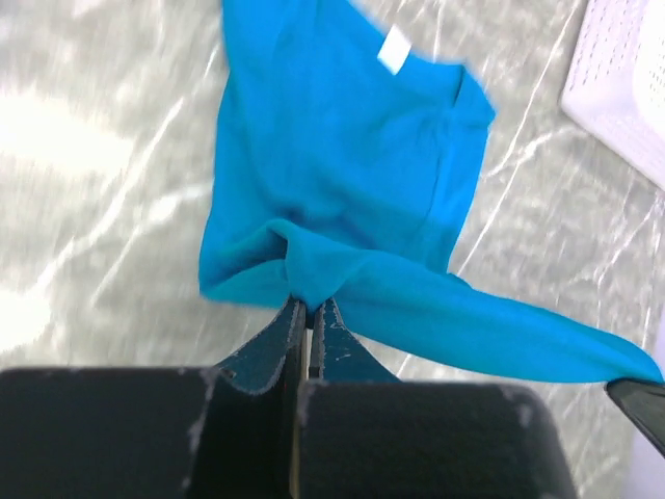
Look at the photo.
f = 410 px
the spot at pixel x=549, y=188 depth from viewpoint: 464 millimeters
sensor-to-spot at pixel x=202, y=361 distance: 301 millimeters
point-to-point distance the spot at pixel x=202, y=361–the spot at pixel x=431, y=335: 185 millimeters
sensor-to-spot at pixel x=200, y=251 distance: 294 millimeters
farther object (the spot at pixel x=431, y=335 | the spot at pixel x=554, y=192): The spot at pixel x=554, y=192
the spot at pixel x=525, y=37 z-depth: 426 millimeters
